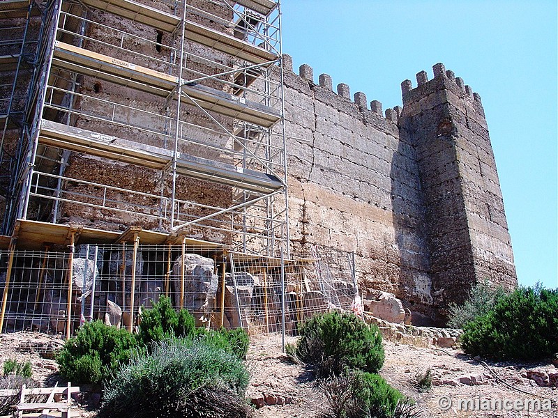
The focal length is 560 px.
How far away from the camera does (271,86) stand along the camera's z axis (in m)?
14.2

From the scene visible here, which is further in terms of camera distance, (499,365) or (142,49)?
(142,49)

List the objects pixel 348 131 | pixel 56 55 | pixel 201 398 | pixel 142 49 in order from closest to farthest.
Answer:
pixel 201 398 → pixel 56 55 → pixel 142 49 → pixel 348 131

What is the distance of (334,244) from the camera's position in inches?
576

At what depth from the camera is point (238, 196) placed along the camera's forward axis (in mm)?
11898

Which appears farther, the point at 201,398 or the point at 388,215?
the point at 388,215

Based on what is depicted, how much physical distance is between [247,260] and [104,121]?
3658 mm

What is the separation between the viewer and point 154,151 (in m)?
9.83

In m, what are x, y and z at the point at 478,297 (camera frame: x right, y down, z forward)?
(5.21, 2.31, 14.68)

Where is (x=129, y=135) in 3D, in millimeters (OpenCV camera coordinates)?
(-2802, -1378, 10500)

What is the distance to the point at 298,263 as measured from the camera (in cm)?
1149

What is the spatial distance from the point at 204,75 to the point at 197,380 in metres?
7.55

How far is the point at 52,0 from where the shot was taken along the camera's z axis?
11391 mm

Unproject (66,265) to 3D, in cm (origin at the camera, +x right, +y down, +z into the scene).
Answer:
(-331, 89, 874)

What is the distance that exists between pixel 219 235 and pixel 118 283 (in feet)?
8.57

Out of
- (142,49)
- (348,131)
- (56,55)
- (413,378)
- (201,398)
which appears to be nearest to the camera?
(201,398)

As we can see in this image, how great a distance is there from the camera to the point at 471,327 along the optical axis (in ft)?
30.8

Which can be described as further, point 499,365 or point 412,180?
point 412,180

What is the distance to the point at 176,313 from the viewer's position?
23.5 ft

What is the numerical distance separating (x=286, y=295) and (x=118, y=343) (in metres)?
4.47

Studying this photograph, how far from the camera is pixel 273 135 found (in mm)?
13820

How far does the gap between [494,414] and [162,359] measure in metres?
3.75

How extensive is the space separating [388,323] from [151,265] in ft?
15.4
